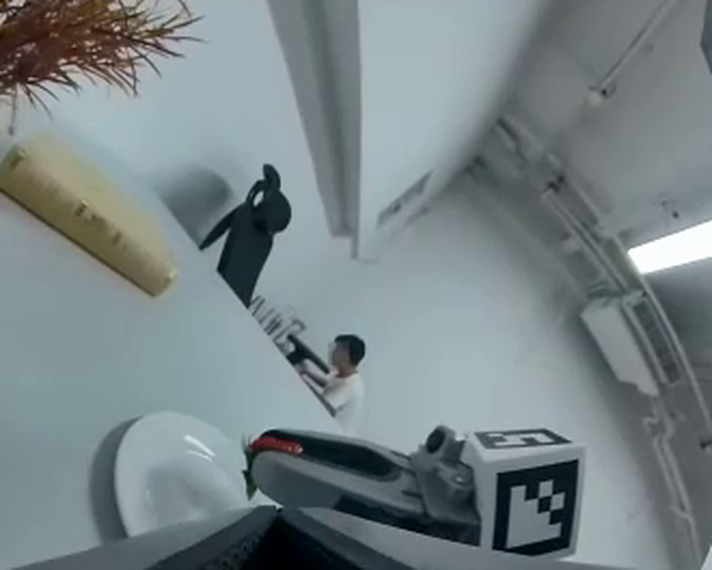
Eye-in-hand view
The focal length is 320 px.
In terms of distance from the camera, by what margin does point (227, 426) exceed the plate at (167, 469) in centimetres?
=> 12
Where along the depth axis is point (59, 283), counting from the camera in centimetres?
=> 20
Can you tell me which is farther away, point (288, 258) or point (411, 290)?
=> point (411, 290)
